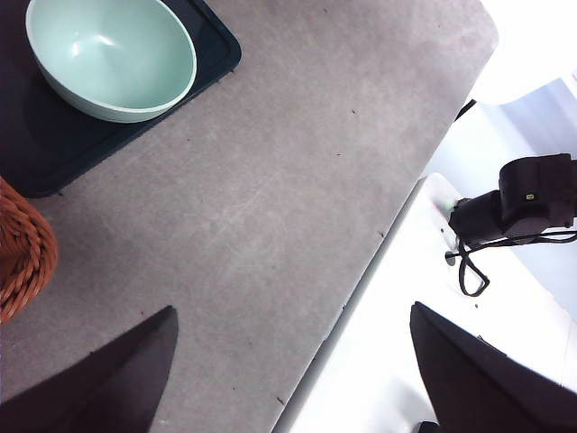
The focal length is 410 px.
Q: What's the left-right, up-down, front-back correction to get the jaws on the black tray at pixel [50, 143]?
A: left by 7.5 inches, then up by 0.5 inches, then forward by 8.4 inches
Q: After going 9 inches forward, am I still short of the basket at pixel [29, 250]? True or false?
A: false
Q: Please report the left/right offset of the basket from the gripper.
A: left by 6.2 inches
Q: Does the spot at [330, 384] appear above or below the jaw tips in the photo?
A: below
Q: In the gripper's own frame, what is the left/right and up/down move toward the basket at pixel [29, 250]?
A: left by 6.2 inches, then down by 1.3 inches
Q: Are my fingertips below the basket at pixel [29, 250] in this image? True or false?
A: true
